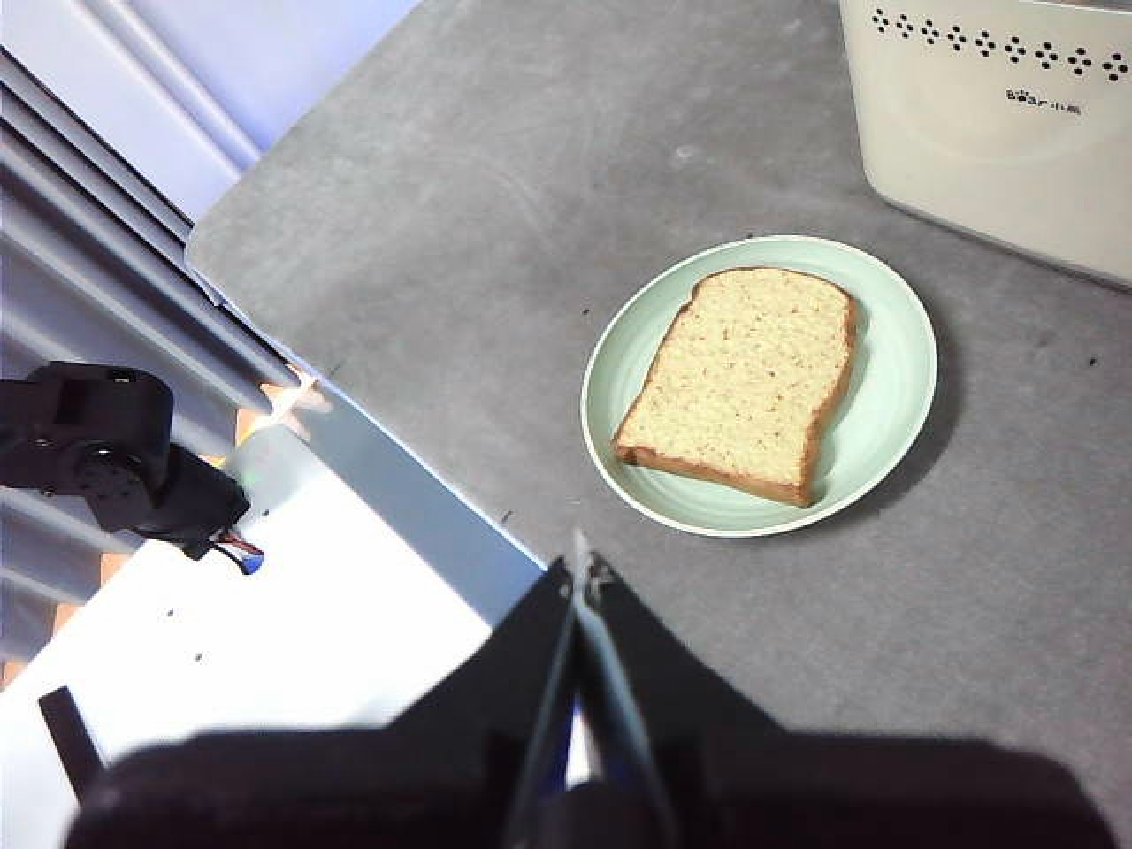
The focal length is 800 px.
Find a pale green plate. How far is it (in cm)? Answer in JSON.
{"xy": [894, 379], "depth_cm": 42.9}
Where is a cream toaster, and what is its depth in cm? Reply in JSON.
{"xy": [991, 107], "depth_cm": 36.0}
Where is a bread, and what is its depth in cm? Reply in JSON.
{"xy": [752, 375], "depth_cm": 44.7}
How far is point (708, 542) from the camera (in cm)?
43.2
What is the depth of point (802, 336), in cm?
44.7
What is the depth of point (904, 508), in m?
0.40
